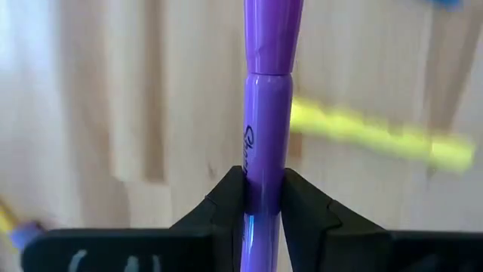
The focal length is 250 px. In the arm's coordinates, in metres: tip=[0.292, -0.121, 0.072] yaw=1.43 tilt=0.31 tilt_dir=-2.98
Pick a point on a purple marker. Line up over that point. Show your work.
Purple marker: at (268, 113)
Going straight down, the gripper lands at: (266, 181)
Error right in the picture: about 0.001 m
Error up in the picture: about 0.028 m
Picture right, in the arm's axes = (cos(yaw), sin(yaw)) = (cos(1.43), sin(1.43)) = (0.140, 0.990)
Picture up, in the arm's axes = (-sin(yaw), cos(yaw)) = (-0.990, 0.140)
Move = error right * picture right + error up * picture up = 0.001 * (0.140, 0.990) + 0.028 * (-0.990, 0.140) = (-0.028, 0.005) m
Target = tip + move = (0.292, -0.121) + (-0.028, 0.005) = (0.264, -0.116) m
Length of the move = sqrt((-0.028)^2 + 0.005^2) = 0.028 m
Lined up before the move (within 0.02 m)? 0.028 >= 0.02, so no
